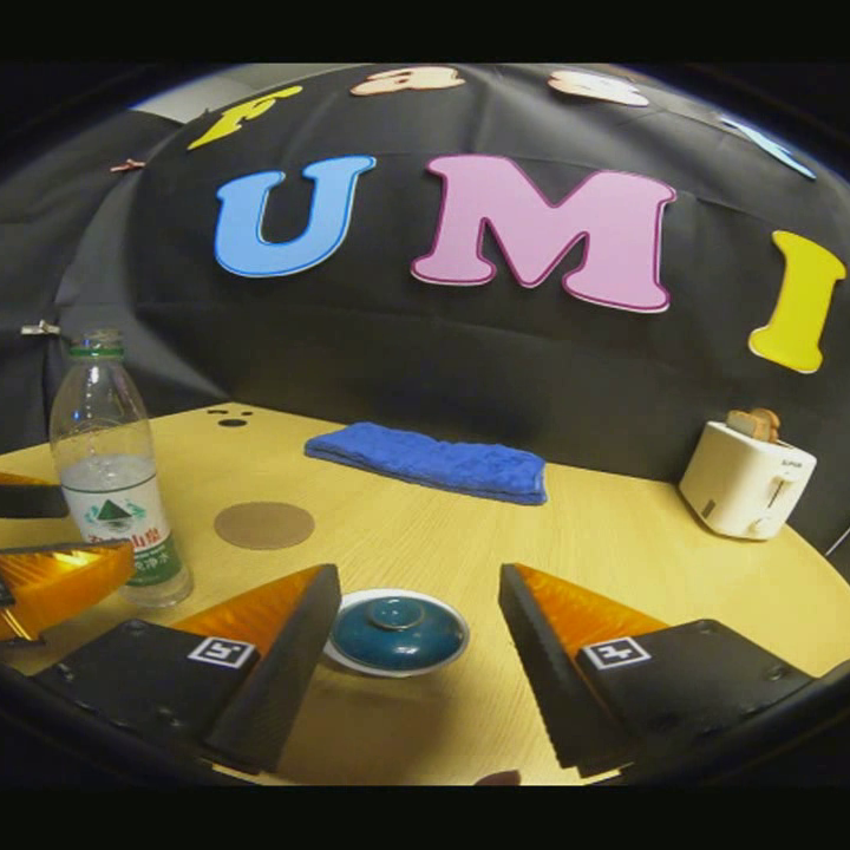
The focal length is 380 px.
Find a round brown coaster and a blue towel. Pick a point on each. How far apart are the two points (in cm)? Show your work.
Round brown coaster: pixel (255, 523), depth ≈ 33.8 cm
Blue towel: pixel (464, 468), depth ≈ 52.3 cm
Gap across the image ≈ 22.8 cm
Depth gap = 52.3 - 33.8 = 18.5 cm
Distance = √(gap across the image² + depth gap²) = √(22.8² + 18.5²) = 29.4 cm
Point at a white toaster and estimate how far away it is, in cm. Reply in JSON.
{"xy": [732, 462], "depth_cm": 39.1}
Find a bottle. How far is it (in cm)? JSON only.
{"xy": [118, 515], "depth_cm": 16.9}
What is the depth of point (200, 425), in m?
0.627
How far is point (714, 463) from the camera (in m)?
0.447
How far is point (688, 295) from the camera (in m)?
0.436
